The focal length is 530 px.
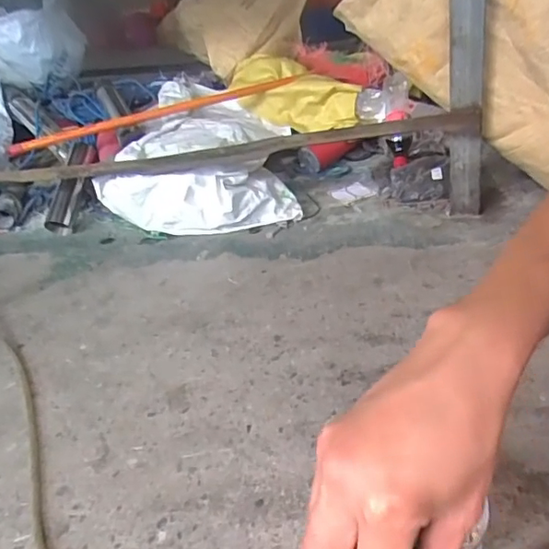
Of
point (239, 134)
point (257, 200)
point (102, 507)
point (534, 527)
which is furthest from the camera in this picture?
point (239, 134)

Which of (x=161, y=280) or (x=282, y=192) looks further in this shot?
(x=282, y=192)

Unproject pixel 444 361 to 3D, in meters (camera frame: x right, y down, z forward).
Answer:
(0.083, 0.042, 0.253)

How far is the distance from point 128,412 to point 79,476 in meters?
0.106

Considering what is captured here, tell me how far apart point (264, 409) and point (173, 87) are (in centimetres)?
120.2

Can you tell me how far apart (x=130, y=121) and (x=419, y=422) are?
123.9 cm

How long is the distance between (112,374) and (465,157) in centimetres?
73.6

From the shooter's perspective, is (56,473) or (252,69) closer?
(56,473)

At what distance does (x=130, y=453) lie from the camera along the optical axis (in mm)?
684

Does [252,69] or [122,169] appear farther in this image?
[252,69]

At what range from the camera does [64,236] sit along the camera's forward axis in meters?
1.279

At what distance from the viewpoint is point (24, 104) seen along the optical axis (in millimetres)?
1500

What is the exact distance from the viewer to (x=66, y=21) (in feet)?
5.494

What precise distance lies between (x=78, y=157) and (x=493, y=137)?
3.279 ft

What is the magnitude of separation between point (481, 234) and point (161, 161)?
2.187 ft

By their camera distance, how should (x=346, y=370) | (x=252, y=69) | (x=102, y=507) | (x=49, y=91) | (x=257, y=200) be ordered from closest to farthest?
1. (x=102, y=507)
2. (x=346, y=370)
3. (x=257, y=200)
4. (x=252, y=69)
5. (x=49, y=91)

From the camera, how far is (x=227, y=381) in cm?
75.9

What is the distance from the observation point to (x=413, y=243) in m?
0.995

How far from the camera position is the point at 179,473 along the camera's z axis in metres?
0.644

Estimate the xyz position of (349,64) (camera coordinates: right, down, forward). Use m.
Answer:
(0.202, -0.565, 1.398)

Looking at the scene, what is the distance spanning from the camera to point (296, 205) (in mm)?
1178

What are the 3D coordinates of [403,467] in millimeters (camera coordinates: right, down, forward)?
(57, 85, 230)

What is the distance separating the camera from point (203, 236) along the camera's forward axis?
116.9cm
